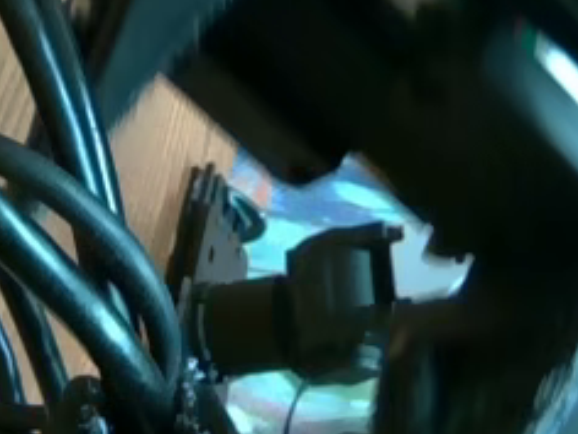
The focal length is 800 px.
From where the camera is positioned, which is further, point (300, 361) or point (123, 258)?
point (300, 361)

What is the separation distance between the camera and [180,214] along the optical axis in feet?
2.01

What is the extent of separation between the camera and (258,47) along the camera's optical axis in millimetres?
166

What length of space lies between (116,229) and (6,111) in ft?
1.24

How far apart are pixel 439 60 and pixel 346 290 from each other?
0.34 m

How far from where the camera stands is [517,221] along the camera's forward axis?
6.58 inches

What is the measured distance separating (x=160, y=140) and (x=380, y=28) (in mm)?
468

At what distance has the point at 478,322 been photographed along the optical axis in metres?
0.17

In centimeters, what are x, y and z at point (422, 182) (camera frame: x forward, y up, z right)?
(16.9, 0.7, 2.6)

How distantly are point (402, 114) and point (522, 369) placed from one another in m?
0.05

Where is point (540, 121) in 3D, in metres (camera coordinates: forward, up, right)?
(0.148, 0.017, 0.043)

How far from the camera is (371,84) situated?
6.34 inches

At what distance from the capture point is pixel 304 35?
0.527 feet

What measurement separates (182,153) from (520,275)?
0.49m

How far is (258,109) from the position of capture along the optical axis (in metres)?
0.18

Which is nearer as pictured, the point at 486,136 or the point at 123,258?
the point at 123,258

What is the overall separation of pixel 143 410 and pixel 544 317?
0.10m

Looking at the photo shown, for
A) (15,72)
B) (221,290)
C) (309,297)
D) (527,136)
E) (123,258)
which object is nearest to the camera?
(123,258)

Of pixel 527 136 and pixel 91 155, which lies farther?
pixel 527 136

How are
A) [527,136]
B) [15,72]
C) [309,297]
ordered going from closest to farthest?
[527,136], [15,72], [309,297]

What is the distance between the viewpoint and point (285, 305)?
0.51 m

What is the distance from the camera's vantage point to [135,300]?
9.3cm

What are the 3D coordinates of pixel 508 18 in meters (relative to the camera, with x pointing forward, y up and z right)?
(0.152, 0.037, 0.040)
